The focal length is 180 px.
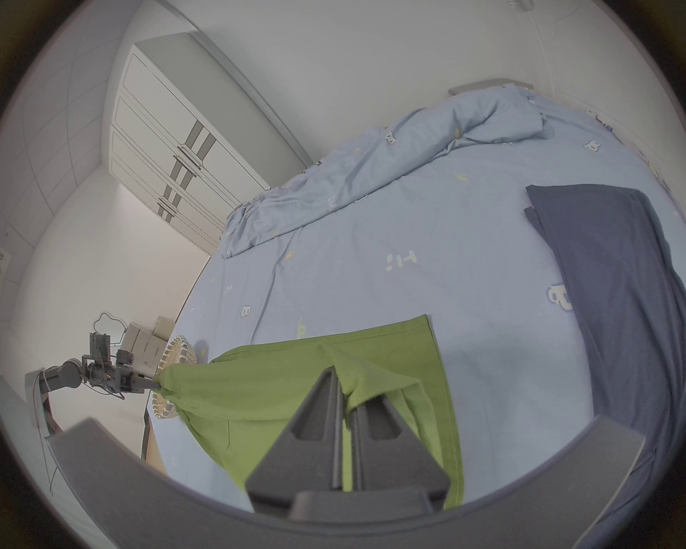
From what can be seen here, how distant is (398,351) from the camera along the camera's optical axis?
20.2 centimetres

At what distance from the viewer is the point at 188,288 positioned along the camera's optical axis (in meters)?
2.653

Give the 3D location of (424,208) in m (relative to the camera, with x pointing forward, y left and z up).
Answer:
(0.311, -0.152, 0.122)

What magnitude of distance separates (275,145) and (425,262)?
4.743ft

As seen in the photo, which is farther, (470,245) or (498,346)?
(470,245)

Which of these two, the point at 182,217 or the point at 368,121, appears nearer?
the point at 368,121

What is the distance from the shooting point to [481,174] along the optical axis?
0.277m

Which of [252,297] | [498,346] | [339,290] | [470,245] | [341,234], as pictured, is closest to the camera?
[498,346]

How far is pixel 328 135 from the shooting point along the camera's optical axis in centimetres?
120.1

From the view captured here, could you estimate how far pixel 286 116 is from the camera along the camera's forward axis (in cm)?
108.8

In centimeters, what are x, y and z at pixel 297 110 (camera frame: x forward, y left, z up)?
(104.5, 32.0, 119.7)

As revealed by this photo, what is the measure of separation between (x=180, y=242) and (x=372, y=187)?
11.648ft

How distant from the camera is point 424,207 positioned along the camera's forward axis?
1.028ft

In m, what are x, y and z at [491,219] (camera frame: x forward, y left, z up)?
(0.224, -0.224, 0.084)

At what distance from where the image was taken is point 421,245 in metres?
0.272

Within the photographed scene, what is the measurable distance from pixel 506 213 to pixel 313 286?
0.354m

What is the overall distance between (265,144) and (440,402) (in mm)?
1538

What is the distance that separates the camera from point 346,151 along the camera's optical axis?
57.1cm

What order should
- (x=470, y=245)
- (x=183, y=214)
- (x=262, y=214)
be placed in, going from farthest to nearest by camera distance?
(x=183, y=214)
(x=262, y=214)
(x=470, y=245)

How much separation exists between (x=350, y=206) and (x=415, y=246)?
0.240m

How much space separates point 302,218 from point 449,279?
1.477ft

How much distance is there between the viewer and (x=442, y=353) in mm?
178
